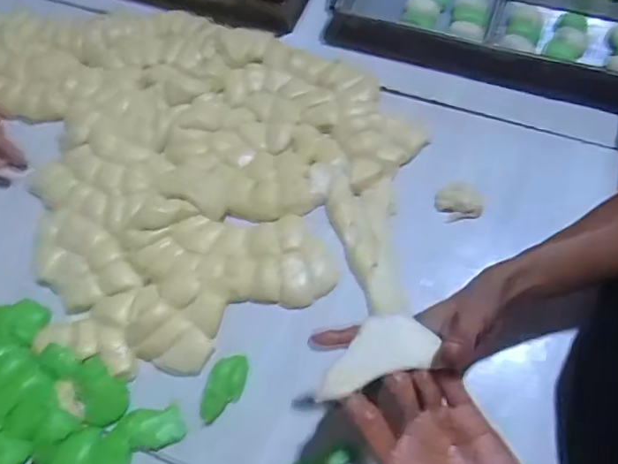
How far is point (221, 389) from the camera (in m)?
0.50
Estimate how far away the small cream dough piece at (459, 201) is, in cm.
59.7
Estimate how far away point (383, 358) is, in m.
0.36
